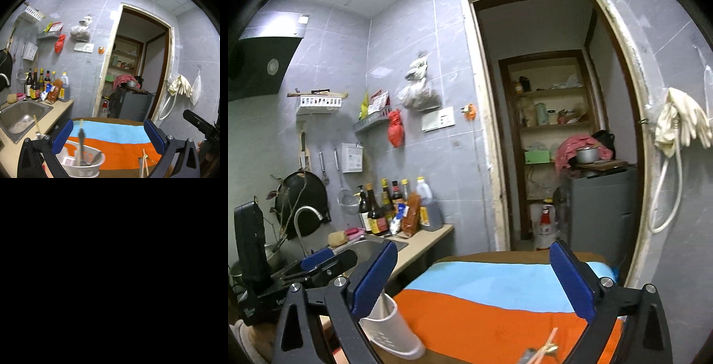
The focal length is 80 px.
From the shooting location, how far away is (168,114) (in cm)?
77.6

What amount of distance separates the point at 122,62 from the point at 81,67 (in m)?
1.534

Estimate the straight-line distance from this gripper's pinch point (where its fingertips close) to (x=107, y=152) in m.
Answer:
0.269

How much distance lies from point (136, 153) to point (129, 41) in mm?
2216

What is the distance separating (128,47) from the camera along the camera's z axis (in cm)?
192.0

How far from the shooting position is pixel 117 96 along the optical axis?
1.508m

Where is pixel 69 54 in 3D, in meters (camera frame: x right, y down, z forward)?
(-0.360, -0.381, 0.650)

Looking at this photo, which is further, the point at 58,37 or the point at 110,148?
the point at 58,37

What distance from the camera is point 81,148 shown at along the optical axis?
182 mm

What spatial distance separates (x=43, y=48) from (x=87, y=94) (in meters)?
0.711

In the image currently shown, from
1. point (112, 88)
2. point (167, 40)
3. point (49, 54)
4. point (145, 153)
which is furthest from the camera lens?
point (112, 88)

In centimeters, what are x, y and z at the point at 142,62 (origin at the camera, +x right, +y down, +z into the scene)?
(81.0, -79.6, 183.8)

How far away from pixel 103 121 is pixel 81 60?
1.760ft

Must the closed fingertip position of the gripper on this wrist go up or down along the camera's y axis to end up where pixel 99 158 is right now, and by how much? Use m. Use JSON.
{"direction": "down", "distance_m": 0.120}

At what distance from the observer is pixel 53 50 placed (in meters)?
0.618

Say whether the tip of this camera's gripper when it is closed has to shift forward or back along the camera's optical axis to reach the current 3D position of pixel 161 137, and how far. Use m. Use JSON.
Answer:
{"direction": "back", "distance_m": 0.063}

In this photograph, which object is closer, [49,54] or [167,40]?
[49,54]

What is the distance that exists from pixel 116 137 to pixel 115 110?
108.0cm

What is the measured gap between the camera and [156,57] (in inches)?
49.54

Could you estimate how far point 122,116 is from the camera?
1.257m

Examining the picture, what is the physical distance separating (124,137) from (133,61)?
2036 millimetres

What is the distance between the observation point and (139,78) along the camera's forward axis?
1796mm

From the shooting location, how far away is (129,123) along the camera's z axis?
540mm

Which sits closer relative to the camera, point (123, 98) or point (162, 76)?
point (162, 76)

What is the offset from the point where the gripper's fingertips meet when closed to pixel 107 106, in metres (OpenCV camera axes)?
(-0.022, 0.214, 1.709)

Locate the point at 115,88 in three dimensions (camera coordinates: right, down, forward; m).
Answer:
(0.152, -0.150, 1.887)

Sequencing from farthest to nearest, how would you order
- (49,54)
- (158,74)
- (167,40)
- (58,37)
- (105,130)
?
(158,74)
(167,40)
(49,54)
(58,37)
(105,130)
